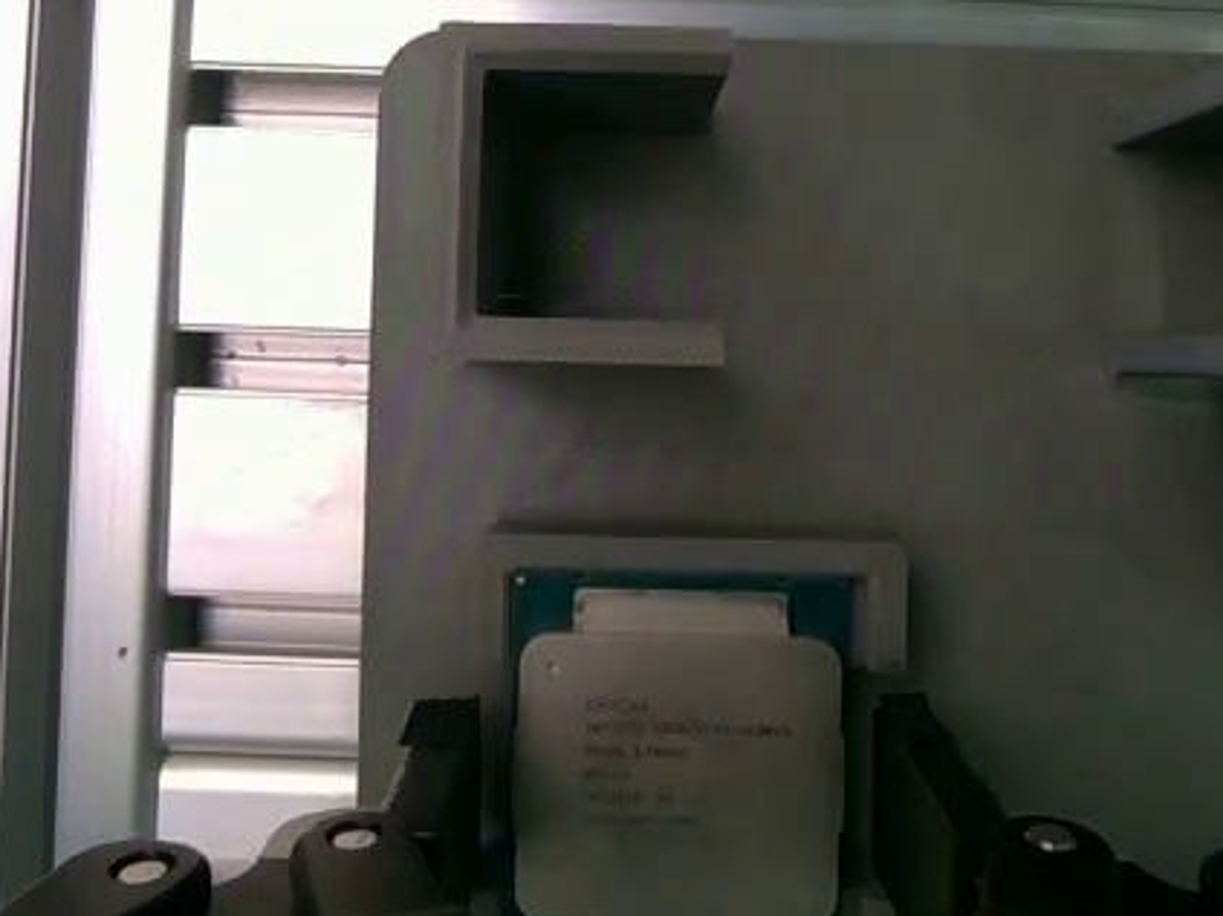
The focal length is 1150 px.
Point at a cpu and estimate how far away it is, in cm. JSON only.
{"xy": [677, 770], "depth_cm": 14.7}
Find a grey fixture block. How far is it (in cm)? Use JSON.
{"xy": [990, 310], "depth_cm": 16.8}
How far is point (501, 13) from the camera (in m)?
0.18
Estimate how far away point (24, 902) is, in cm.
9.8
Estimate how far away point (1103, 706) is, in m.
0.17
